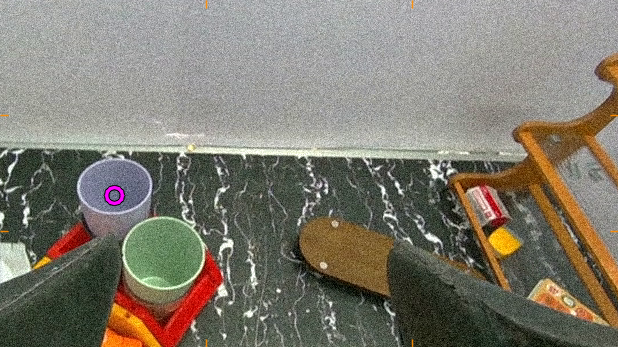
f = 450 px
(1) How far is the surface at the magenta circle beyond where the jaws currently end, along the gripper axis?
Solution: approx. 25.4cm
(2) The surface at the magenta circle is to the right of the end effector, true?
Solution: no
